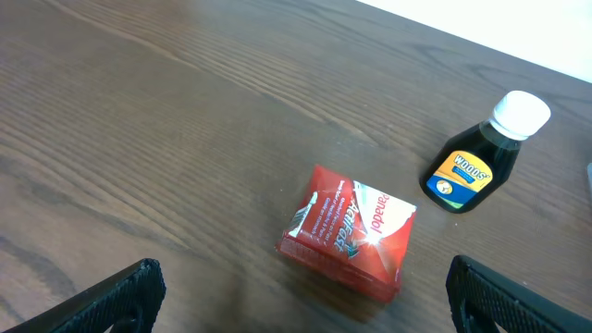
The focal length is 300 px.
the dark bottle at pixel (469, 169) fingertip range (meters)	0.20
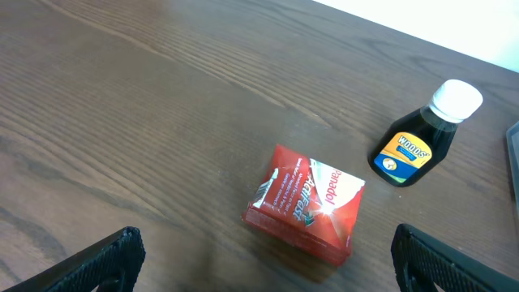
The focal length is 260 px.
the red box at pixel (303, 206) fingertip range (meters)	0.11
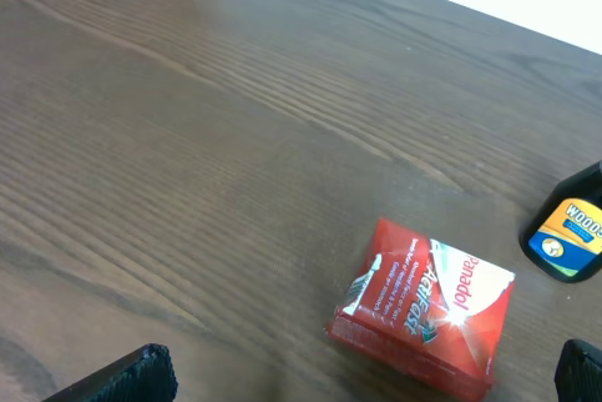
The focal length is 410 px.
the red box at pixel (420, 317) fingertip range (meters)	0.11
